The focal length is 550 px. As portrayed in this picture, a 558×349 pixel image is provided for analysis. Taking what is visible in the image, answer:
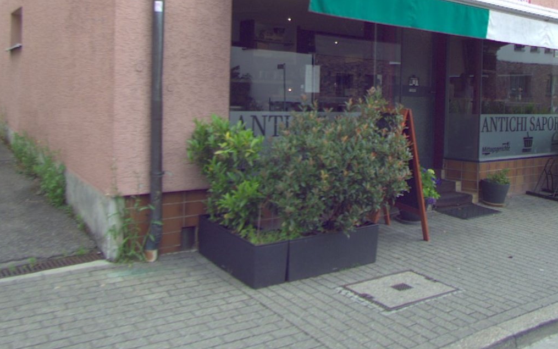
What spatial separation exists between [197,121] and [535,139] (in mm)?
6069

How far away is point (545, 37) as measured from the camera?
595cm

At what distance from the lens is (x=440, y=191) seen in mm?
7571

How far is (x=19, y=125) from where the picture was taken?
26.2 feet

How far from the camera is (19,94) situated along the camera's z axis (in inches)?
314

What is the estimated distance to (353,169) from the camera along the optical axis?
14.4ft

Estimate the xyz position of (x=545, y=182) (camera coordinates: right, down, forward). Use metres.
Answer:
(4.30, 0.12, 8.81)

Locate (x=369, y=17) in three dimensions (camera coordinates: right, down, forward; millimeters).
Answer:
(746, -1240, 4363)

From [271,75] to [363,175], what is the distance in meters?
3.70

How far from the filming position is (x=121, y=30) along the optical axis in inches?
176

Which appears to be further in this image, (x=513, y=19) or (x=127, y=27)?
(x=513, y=19)

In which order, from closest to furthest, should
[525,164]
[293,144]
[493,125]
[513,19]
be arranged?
1. [293,144]
2. [513,19]
3. [493,125]
4. [525,164]

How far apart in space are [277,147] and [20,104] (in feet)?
17.3

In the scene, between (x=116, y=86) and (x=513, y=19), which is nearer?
(x=116, y=86)

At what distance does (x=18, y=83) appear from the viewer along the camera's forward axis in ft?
26.1

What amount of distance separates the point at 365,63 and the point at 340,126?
2885 mm

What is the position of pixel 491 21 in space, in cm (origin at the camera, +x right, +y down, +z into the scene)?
(213, -148, 529)

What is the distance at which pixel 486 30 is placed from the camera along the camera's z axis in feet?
17.5

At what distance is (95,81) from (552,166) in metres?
7.22

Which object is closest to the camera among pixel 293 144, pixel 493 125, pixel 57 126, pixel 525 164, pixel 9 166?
pixel 293 144

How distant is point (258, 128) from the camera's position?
215 inches

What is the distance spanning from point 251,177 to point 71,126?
2293 millimetres

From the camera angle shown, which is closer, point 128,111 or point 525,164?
point 128,111
